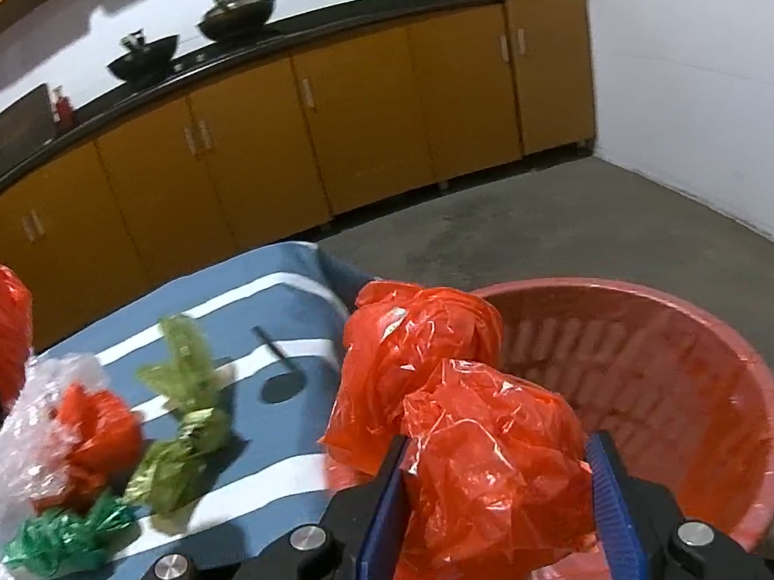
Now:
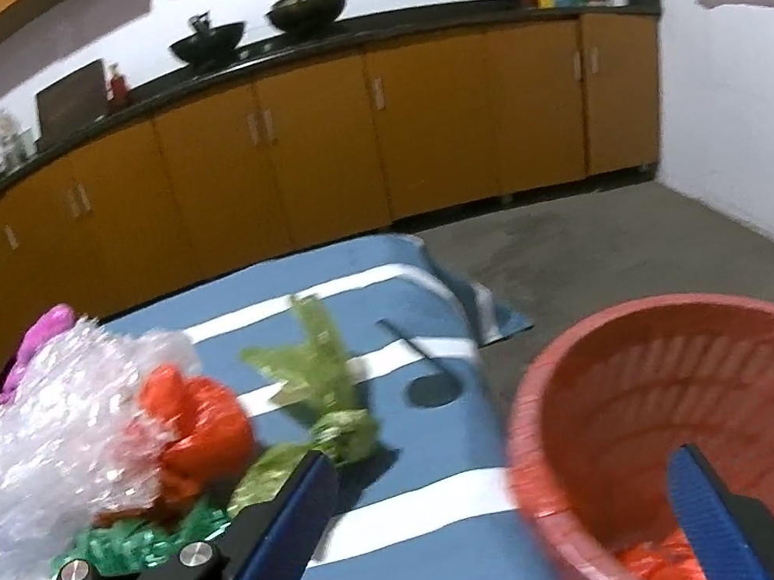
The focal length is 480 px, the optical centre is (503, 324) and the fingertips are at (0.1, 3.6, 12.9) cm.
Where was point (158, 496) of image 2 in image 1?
[70, 488]
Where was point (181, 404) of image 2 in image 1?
[84, 413]
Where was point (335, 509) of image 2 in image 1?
[195, 493]
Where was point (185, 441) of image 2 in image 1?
[88, 442]
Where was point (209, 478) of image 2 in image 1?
[110, 472]
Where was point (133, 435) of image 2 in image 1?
[50, 440]
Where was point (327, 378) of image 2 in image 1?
[189, 385]
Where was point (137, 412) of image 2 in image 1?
[53, 422]
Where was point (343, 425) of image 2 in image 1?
[195, 423]
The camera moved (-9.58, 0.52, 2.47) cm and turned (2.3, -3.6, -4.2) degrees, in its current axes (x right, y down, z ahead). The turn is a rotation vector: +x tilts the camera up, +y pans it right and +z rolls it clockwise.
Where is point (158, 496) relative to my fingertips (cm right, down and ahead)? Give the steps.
Same point in image 1: (70, 488)
Lens distortion: too large to triangulate
Depth ≈ 18.6 cm
Right of the camera ≈ -17.6 cm
Down from the camera ≈ 8.8 cm
Offset = (right, down, depth) - fingertips = (-17.6, 8.8, 18.6) - (0.1, 3.6, 12.9) = (-17.7, 5.2, 5.7) cm
Between the fingers? no
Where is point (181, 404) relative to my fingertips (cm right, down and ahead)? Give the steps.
Same point in image 1: (84, 413)
Lens distortion: too large to triangulate
Depth ≈ 20.3 cm
Right of the camera ≈ -16.6 cm
Down from the camera ≈ 4.1 cm
Offset = (right, down, depth) - fingertips = (-16.6, 4.1, 20.3) - (0.1, 3.6, 12.9) = (-16.7, 0.5, 7.4) cm
Between the fingers? no
